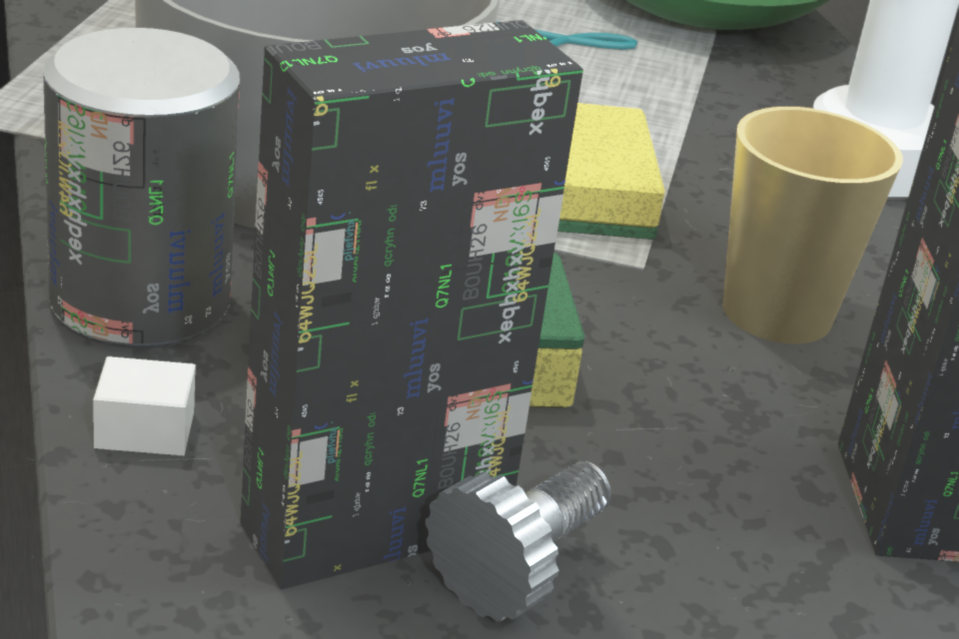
Question: Can you tell how far the box at (396, 282) is from the camera?
Options: 51.7 centimeters | 19.7 centimeters | 83.7 centimeters | 31.9 centimeters
Answer: 51.7 centimeters

Question: Tell which is farther away: the point at (416, 509) or the point at (907, 162).
Options: the point at (416, 509) | the point at (907, 162)
Answer: the point at (907, 162)

Question: So how far away from us is the bolt at (509, 535) in this picture?
Options: 117.3 centimeters | 54.0 centimeters
Answer: 54.0 centimeters

Question: What's the range from the camera to the cup at (801, 218)?
Options: 69.4 centimeters | 184.6 centimeters | 42.6 centimeters | 113.2 centimeters
Answer: 69.4 centimeters

Question: Depth check: is the point at (497, 192) in front of the sponge at (611, 175) from the camera's point of view?
Options: No | Yes
Answer: Yes

